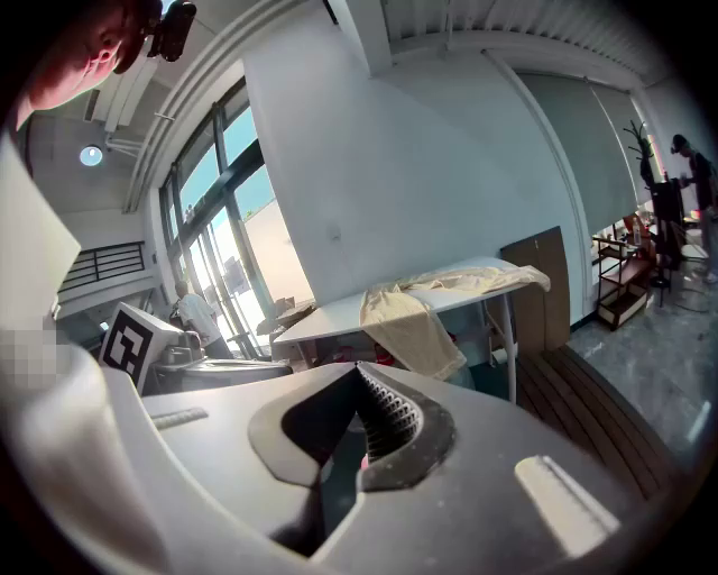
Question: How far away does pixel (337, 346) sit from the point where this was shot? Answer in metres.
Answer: 1.122

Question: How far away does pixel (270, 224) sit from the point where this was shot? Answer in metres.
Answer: 1.776

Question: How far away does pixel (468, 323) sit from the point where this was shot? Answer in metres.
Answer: 0.951

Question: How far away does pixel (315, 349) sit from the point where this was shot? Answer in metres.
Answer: 1.080

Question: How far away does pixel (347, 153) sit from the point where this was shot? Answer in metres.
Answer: 1.099

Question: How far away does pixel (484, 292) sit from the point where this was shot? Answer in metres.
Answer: 0.428

